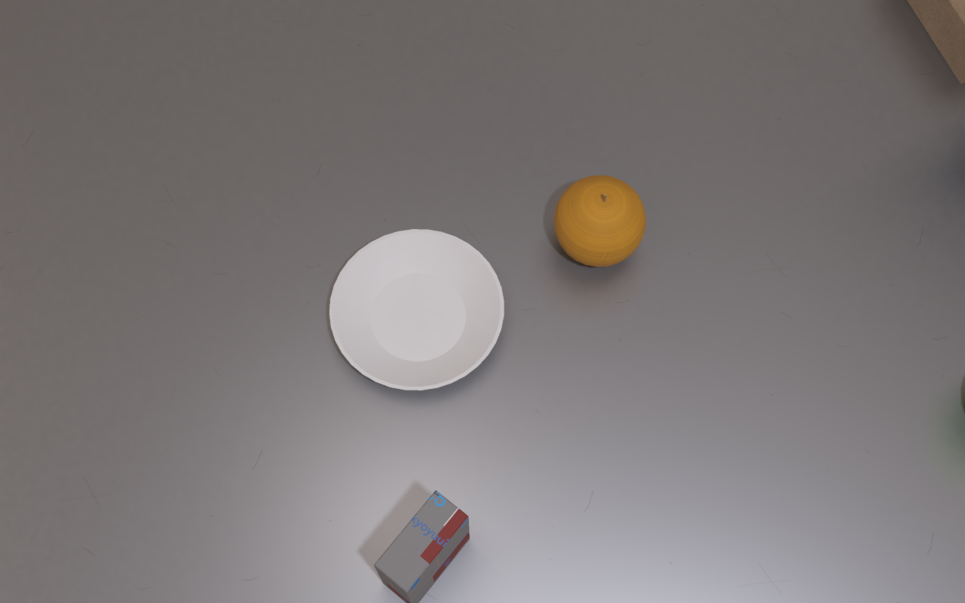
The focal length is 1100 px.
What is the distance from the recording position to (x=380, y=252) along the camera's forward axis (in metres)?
0.912

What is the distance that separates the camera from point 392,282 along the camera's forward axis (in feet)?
3.008

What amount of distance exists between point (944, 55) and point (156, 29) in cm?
72.8

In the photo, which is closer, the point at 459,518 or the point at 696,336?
the point at 459,518

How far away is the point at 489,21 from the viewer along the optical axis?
1.026 metres

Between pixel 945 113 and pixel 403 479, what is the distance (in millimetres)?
584

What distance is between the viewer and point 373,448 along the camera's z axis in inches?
34.07

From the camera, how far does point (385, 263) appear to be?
91.5 cm

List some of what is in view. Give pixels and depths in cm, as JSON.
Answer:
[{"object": "plate", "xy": [416, 309], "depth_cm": 90.7}]

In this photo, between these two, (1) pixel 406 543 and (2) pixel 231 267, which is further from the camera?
(2) pixel 231 267

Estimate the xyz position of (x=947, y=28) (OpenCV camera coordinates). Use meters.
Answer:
(0.420, -0.247, 0.991)

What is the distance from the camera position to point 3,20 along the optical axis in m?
1.025

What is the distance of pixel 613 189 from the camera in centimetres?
87.9

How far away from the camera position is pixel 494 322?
885 millimetres

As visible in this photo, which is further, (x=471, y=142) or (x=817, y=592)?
(x=471, y=142)

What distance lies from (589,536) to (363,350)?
0.230 metres

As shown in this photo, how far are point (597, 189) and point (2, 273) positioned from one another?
50.2cm

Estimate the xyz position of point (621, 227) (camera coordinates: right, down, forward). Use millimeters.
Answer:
(110, -59, 871)
